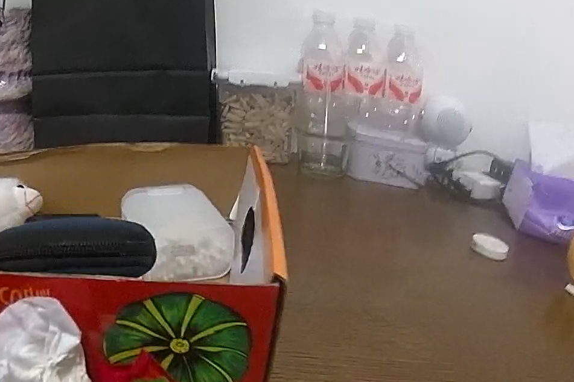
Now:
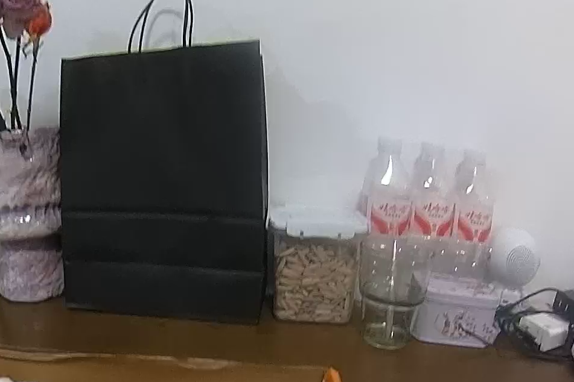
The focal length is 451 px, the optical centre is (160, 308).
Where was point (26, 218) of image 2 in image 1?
[1, 83]
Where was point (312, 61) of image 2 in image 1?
out of view
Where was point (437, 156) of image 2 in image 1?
[369, 28]
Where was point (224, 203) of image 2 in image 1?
[174, 58]
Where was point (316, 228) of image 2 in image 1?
[255, 79]
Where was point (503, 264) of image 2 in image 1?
[433, 123]
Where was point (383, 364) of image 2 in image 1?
[316, 187]
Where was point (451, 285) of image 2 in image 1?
[381, 131]
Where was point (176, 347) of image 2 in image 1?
hidden
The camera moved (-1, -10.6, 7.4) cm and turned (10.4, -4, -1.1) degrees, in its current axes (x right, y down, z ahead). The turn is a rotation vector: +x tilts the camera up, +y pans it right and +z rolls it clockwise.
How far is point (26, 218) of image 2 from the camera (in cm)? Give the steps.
Same point in image 1: (1, 83)
Lens distortion: too large to triangulate
Depth ≈ 56.5 cm
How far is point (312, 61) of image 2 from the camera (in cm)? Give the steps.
Same point in image 1: out of view, so can't triangulate
Depth ≈ 49.8 cm
